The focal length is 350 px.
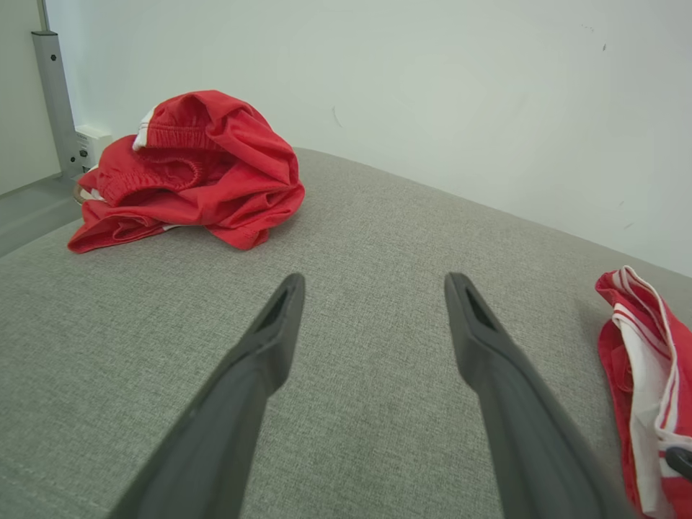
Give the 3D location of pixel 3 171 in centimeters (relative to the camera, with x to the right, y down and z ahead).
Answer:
(-66.8, -17.2, 69.3)

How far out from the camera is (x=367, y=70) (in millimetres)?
581

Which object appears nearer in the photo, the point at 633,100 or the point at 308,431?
the point at 308,431

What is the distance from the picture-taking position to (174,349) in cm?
20.8

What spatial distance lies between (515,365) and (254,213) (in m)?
0.235

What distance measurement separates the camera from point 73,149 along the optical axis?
79.4 centimetres

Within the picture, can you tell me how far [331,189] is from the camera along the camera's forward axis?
1.254 ft

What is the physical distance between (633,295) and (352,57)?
1.761 feet

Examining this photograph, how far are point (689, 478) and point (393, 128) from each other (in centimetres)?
57.3

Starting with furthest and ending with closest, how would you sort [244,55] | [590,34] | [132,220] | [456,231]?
[244,55], [590,34], [456,231], [132,220]

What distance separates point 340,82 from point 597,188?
467mm

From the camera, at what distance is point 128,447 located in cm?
17.5

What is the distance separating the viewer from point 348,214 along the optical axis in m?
0.340

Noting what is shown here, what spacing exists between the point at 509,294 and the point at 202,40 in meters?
0.692

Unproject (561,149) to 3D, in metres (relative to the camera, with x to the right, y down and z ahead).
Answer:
(0.346, -0.177, 0.540)

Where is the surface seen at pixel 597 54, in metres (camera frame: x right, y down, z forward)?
(0.363, -0.297, 0.470)

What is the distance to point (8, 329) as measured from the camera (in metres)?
0.209

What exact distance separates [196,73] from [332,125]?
0.289 meters

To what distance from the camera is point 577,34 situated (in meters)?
0.467

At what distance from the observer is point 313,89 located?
62.3 cm

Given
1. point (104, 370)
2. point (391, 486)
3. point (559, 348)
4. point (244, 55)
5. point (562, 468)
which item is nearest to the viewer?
point (562, 468)

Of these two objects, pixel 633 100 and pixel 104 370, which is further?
pixel 633 100
